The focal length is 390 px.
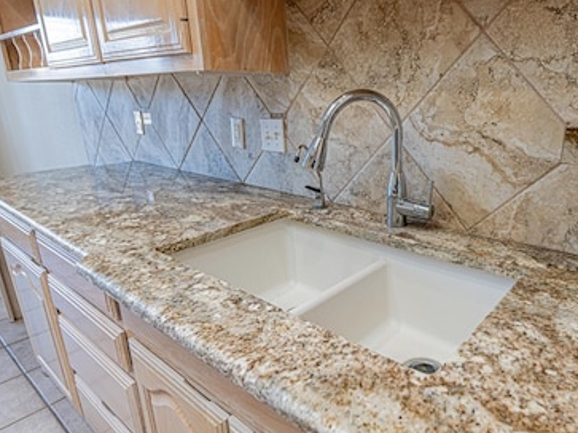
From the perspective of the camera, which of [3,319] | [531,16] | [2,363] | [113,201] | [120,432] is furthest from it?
[3,319]

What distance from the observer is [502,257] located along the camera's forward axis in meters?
0.73

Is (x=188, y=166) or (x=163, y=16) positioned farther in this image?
(x=188, y=166)

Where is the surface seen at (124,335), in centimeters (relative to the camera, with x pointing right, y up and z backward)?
(-34, -26, -93)

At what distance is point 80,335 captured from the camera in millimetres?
1213

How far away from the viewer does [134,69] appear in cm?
128

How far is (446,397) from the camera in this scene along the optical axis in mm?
414

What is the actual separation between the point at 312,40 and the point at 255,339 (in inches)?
33.8

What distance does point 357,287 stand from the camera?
84 centimetres

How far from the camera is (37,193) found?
156cm

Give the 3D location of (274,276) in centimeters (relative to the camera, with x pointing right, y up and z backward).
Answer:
(-3, -18, -117)

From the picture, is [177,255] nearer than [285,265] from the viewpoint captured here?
Yes

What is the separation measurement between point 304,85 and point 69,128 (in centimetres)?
211

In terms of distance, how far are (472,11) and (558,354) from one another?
0.68 meters

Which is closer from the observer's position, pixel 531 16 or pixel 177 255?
pixel 531 16

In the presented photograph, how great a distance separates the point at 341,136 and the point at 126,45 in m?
0.68

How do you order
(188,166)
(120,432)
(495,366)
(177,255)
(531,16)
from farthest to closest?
(188,166), (120,432), (177,255), (531,16), (495,366)

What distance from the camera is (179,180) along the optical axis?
64.3 inches

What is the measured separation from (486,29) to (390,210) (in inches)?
17.4

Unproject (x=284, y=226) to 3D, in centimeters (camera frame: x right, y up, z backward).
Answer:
(0, -3, -117)

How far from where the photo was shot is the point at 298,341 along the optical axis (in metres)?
0.55

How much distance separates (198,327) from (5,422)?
1.59m

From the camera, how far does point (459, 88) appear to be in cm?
81
